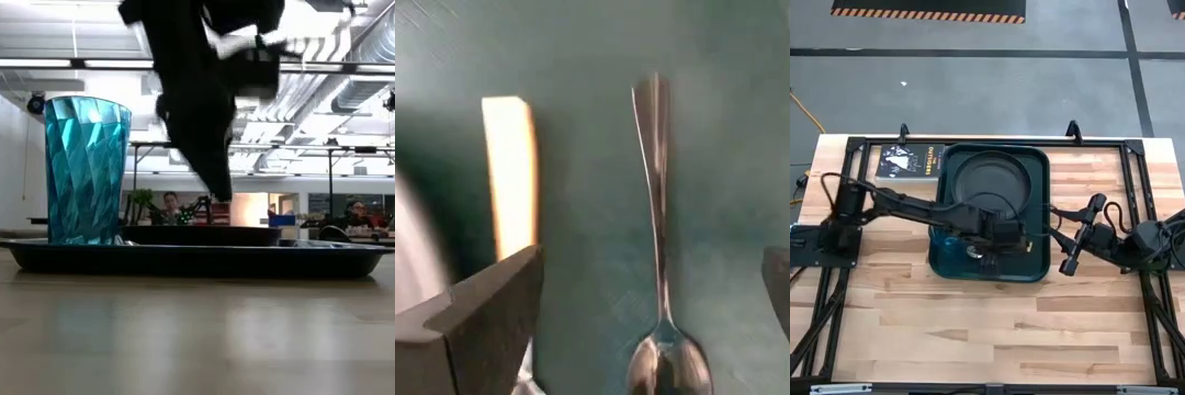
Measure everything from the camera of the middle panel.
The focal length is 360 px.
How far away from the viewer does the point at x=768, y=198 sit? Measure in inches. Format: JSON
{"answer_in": 5.7}
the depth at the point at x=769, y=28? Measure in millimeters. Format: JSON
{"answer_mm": 140}
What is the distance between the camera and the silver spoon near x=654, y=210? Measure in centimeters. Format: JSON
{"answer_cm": 15.6}
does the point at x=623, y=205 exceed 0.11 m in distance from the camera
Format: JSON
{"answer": true}
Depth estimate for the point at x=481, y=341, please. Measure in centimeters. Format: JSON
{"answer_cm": 7.0}
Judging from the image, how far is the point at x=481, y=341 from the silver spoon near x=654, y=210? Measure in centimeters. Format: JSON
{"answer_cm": 10.2}
